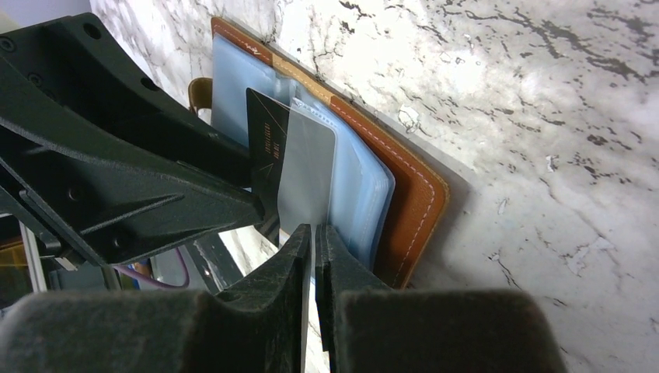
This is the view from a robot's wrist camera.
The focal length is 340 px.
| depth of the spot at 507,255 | 0.09 meters |
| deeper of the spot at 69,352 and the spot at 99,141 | the spot at 99,141 |
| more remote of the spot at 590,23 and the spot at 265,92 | the spot at 265,92 |
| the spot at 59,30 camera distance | 0.15 meters |
